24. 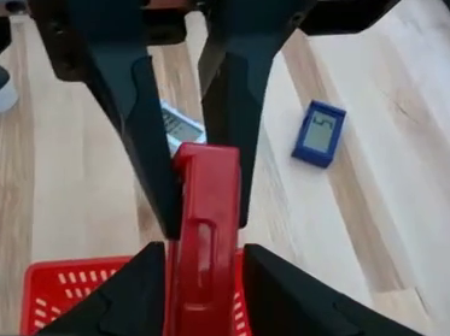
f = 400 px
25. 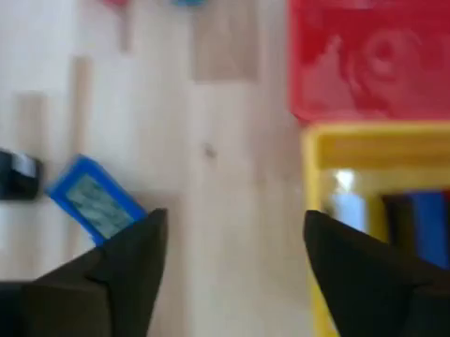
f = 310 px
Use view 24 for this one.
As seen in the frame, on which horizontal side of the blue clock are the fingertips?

left

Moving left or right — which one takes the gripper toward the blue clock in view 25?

left

